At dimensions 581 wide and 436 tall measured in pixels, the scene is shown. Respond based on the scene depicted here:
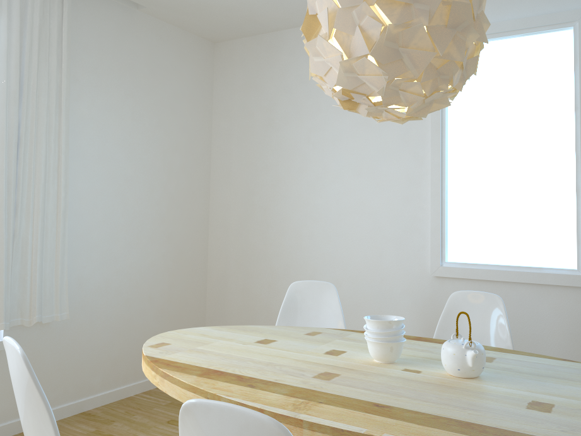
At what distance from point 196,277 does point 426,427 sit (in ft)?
10.7

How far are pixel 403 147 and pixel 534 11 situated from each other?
3.74 feet

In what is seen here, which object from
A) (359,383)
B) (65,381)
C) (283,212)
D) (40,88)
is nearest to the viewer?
(359,383)

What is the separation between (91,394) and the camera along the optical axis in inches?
145

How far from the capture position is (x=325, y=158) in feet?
13.2

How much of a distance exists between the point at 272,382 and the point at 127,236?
7.81 feet

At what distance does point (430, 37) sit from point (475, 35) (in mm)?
162

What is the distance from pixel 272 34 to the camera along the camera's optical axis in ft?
14.1

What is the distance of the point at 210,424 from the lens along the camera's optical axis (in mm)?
1075

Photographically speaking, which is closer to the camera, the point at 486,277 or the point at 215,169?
the point at 486,277

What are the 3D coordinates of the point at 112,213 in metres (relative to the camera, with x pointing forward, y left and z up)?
(3.78, 1.20, 0.03)

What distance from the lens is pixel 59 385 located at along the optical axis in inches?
137

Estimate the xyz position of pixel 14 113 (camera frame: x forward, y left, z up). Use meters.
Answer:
(3.07, 1.52, 0.58)

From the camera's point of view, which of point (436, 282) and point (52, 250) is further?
point (436, 282)

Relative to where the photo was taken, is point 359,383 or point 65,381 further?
point 65,381

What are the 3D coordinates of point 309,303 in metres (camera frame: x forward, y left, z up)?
(3.13, -0.11, -0.47)

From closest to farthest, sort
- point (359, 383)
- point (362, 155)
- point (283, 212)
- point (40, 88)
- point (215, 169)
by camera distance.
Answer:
point (359, 383) → point (40, 88) → point (362, 155) → point (283, 212) → point (215, 169)

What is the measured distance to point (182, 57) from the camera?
4.30 metres

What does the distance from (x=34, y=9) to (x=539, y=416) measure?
322 centimetres

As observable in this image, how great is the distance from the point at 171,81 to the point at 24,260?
174 centimetres

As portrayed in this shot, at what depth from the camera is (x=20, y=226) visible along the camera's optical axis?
3144mm

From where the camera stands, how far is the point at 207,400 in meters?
1.08

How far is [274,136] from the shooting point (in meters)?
4.28
